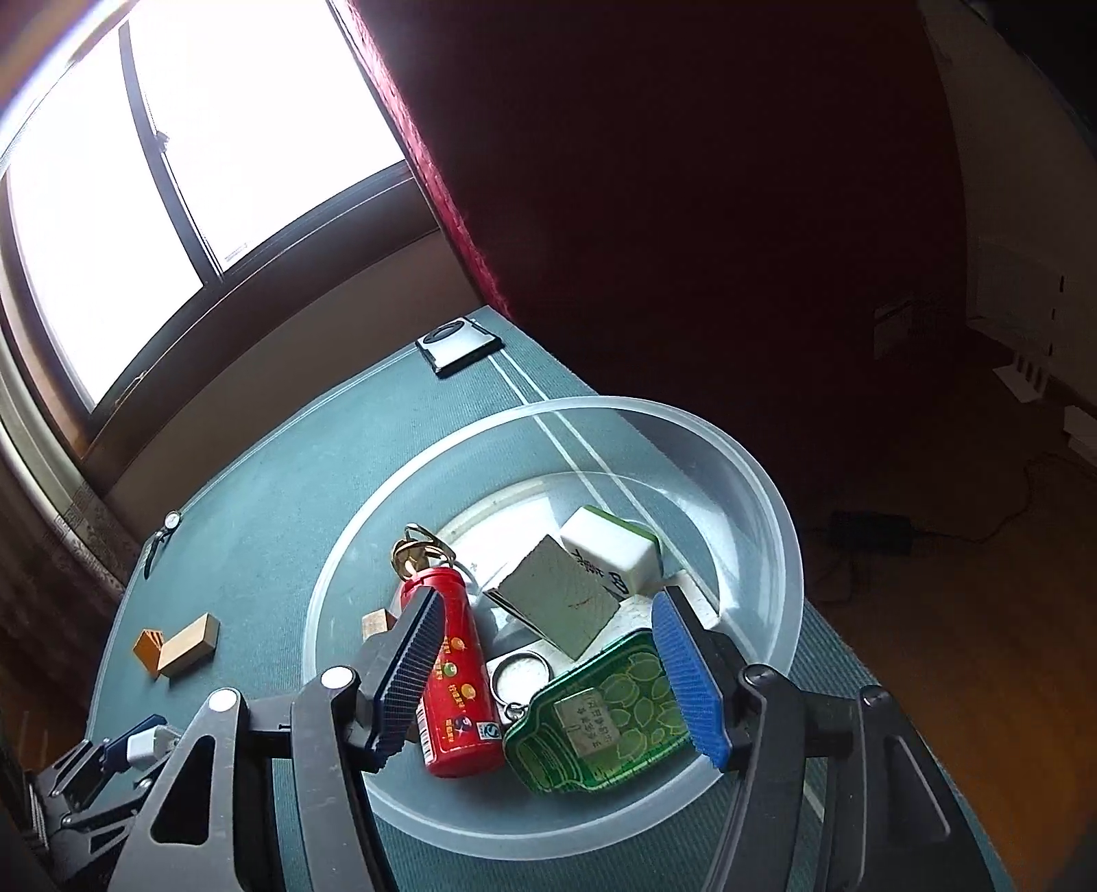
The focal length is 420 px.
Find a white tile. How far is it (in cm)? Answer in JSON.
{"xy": [609, 554], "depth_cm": 16.1}
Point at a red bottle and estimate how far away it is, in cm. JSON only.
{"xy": [456, 685], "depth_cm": 14.2}
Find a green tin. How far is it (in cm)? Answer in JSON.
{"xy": [604, 713], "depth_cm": 11.9}
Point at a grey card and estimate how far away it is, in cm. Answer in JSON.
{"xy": [556, 594], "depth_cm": 15.4}
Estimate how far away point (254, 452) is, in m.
0.505
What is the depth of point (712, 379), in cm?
62.5
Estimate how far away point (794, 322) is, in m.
0.626
